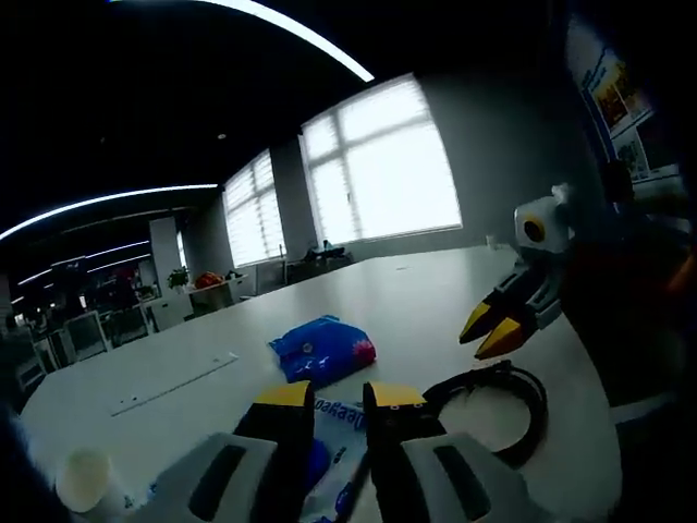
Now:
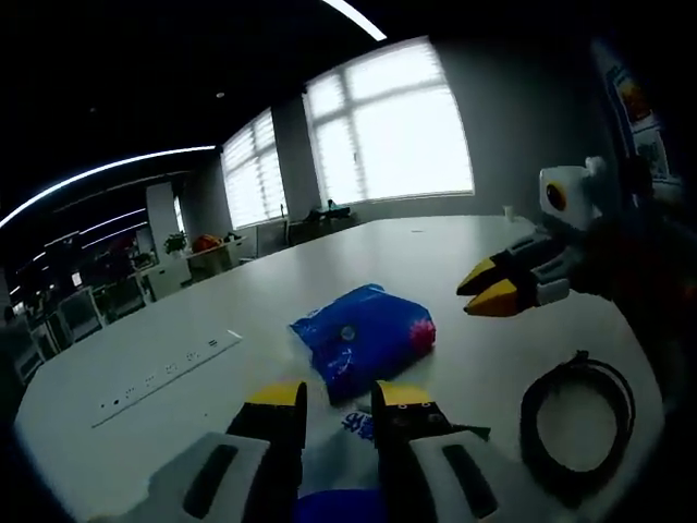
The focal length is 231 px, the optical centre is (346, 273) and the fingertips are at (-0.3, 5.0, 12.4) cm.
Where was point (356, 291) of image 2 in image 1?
[318, 320]
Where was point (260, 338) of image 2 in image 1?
[251, 357]
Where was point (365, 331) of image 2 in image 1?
[319, 347]
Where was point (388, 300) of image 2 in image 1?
[336, 325]
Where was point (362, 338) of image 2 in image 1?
[317, 351]
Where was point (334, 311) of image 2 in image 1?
[299, 332]
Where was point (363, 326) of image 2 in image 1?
[318, 343]
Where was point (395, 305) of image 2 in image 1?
[341, 329]
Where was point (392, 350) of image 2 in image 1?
[340, 361]
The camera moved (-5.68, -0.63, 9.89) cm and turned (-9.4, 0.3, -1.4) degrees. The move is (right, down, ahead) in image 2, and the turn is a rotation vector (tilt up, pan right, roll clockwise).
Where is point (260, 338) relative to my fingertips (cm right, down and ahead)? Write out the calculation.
In image 1: (251, 357)
Lens distortion: too large to triangulate
Depth ≈ 31.6 cm
Right of the camera ≈ -12.7 cm
Down from the camera ≈ 9.6 cm
Offset = (right, down, depth) - fingertips = (-12.7, 9.6, 31.6) - (-0.3, 5.0, 12.4) = (-12.4, 4.6, 19.2) cm
Between the fingers? no
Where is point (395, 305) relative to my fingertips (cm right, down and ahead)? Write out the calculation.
In image 1: (341, 329)
Lens distortion: small
With the camera's turn undone = (341, 329) rotated by (9.4, -0.3, 1.4) degrees = (339, 290)
Parallax in x = 339 - 395 = -56 px
Pixels from centre = 339 - 346 = -7 px
Depth = (focal length · move right - pixels from centre · move ahead) / parallax = (231 · (-5.68) - (-7) · 9.89) / (-56) = (-1312.08 - (-69.23)) / (-56) = -1242.85 / (-56) = 22.2 cm
Right of the camera = (x - centre x) · depth / focal length = (395 - 346) · 22.2 / 231 = 4.7 cm
Down from the camera = (y - centre y) · depth / focal length = (305 - 273) · 22.2 / 231 = 3.1 cm
Offset = (right, down, depth) - fingertips = (4.7, 3.1, 22.2) - (-0.3, 5.0, 12.4) = (5.0, -1.9, 9.8) cm
Between the fingers? no
